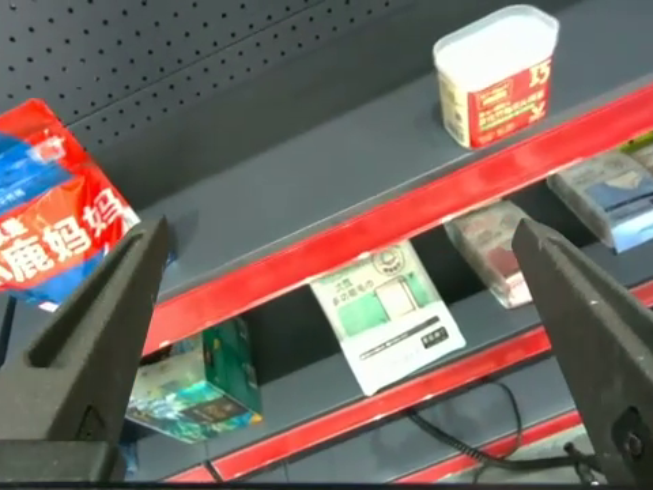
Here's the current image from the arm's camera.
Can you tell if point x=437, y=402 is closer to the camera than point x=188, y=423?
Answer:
No
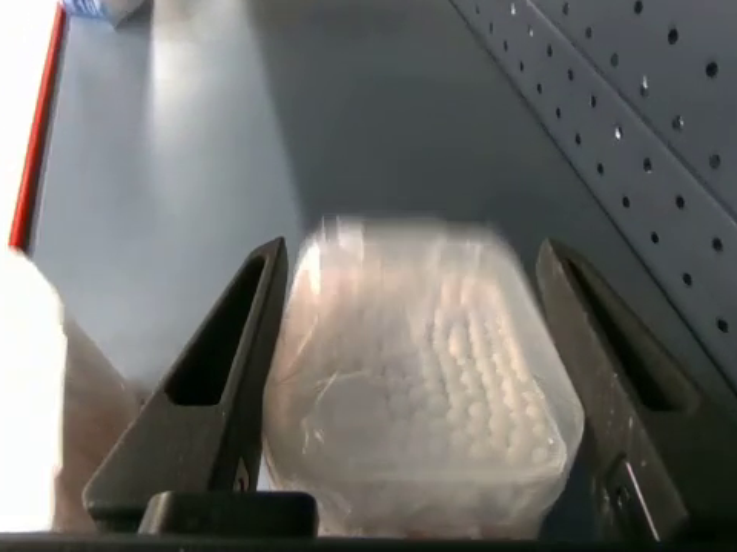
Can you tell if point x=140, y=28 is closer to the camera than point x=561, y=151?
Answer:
No
